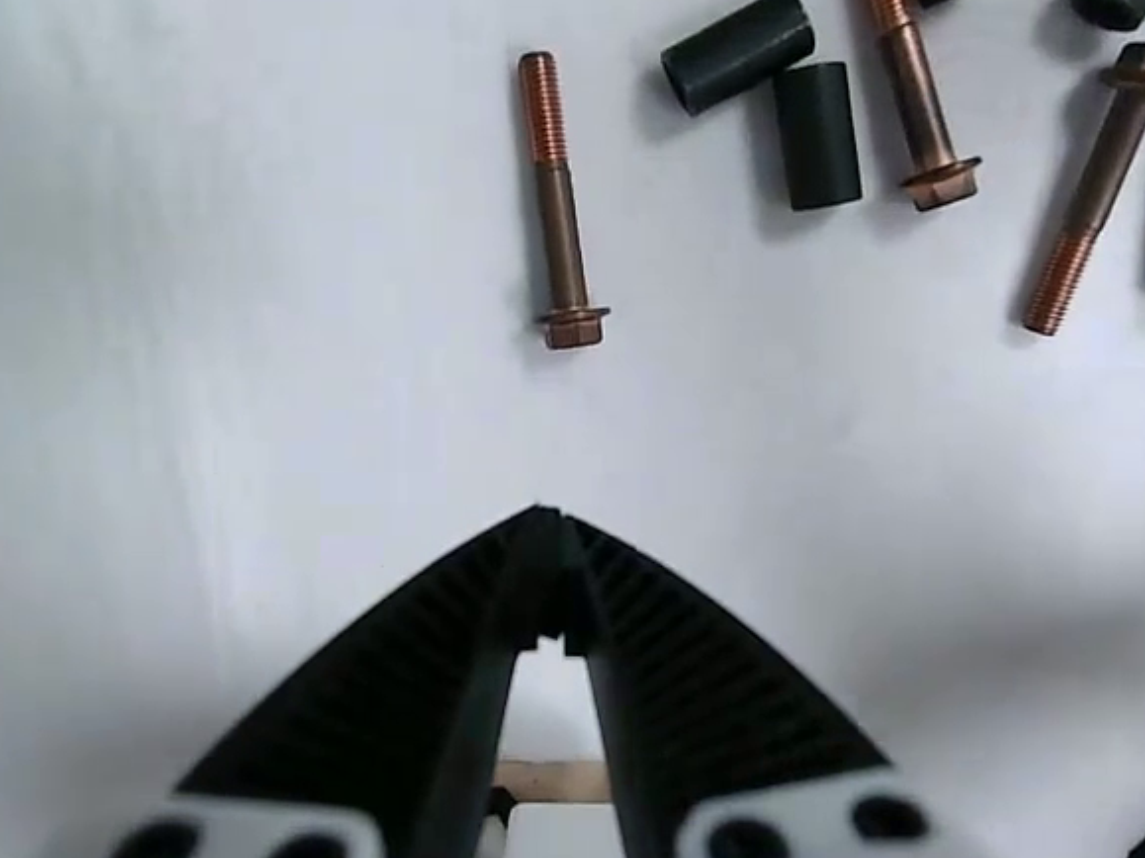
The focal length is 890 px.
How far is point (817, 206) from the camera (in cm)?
22.6
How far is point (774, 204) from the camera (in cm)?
23.4
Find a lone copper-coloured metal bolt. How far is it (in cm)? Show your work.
Pixel: (560, 190)
Endpoints: (550, 54), (577, 347)
Span in the image = √((577 − 550)² + (347 − 54)²) = 294 px
True span ≈ 7.3 cm
Distance from the camera = focal length × true span ÷ span in the image = 890 × 7.3 ÷ 294 = 22.1 cm
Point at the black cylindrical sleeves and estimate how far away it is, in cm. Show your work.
Pixel: (819, 131)
Endpoints: (808, 66), (828, 207)
Span in the image = √((828 − 808)² + (207 − 66)²) = 142 px
True span ≈ 3.4 cm
Distance from the camera = focal length × true span ÷ span in the image = 890 × 3.4 ÷ 142 = 21.3 cm
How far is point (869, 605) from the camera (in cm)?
25.4
